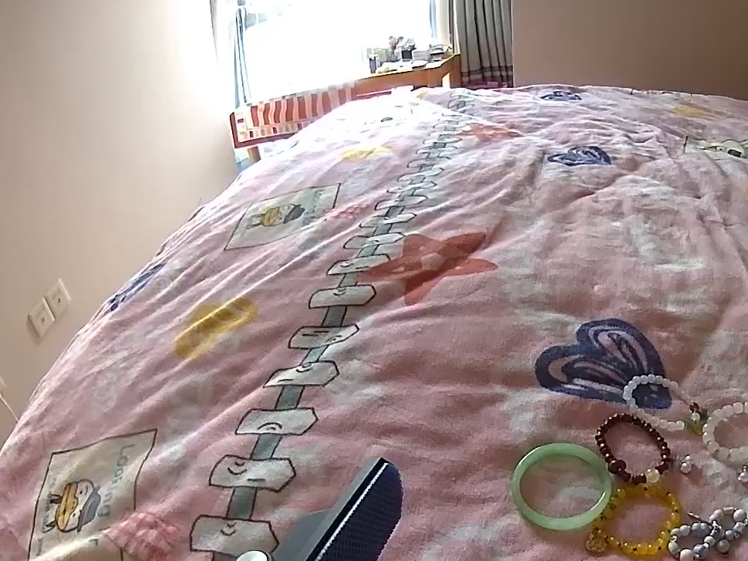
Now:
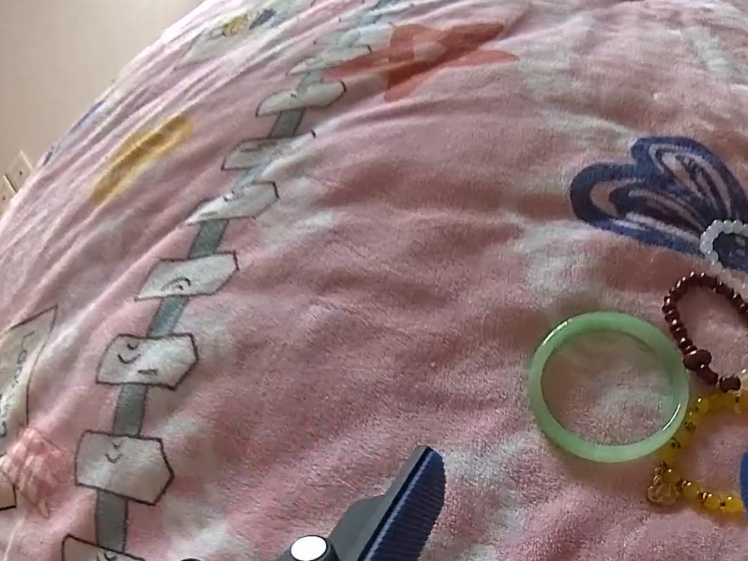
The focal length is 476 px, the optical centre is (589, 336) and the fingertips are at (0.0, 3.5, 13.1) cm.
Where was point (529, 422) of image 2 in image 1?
[513, 509]
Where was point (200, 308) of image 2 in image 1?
[293, 443]
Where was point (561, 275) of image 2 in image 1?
[530, 422]
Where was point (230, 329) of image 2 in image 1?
[317, 457]
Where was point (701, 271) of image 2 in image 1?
[622, 412]
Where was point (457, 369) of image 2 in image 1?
[468, 481]
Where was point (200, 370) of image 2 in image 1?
[298, 481]
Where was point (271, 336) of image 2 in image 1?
[348, 462]
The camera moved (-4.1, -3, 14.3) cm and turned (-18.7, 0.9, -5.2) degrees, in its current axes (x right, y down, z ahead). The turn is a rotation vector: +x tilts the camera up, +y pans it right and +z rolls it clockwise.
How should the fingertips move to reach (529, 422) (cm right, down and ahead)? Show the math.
In image 1: (513, 509)
Lens distortion: too large to triangulate
Depth by eye ≈ 20.8 cm
Right of the camera = (x - centre x) · depth / focal length = (529 - 589) · 20.8 / 476 = -2.6 cm
Down from the camera = (y - centre y) · depth / focal length = (422 - 336) · 20.8 / 476 = 3.8 cm
Offset = (right, down, depth) - fingertips = (-2.6, 3.8, 20.8) - (0.0, 3.5, 13.1) = (-2.6, 0.3, 7.7) cm
Would the fingertips close on that exact spot? no
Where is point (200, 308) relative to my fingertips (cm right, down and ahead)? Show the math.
In image 1: (293, 443)
Lens distortion: too large to triangulate
Depth by eye ≈ 20.0 cm
Right of the camera ≈ -21.8 cm
Down from the camera ≈ -1.6 cm
Offset = (right, down, depth) - fingertips = (-21.8, -1.6, 20.0) - (0.0, 3.5, 13.1) = (-21.8, -5.1, 6.9) cm
Would the fingertips close on that exact spot? no
